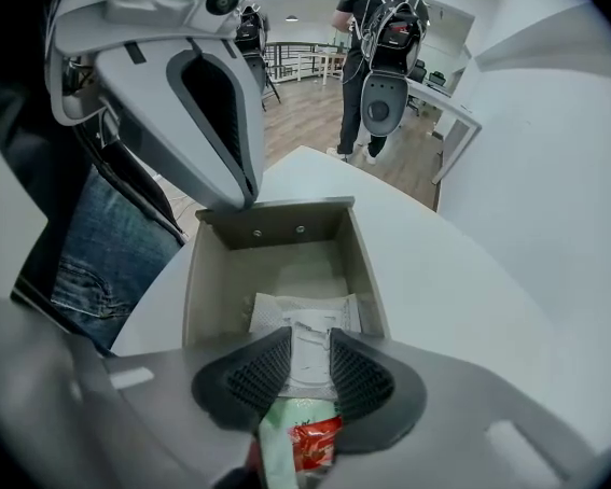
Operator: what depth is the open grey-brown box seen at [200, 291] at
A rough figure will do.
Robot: 9 centimetres.
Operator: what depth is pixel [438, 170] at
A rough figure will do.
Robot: 145 centimetres.
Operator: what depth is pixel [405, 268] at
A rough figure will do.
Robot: 14 centimetres.
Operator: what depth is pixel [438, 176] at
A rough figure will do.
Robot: 127 centimetres.
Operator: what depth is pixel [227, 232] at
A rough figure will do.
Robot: 12 centimetres.
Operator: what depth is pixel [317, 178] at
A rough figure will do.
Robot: 20 centimetres.
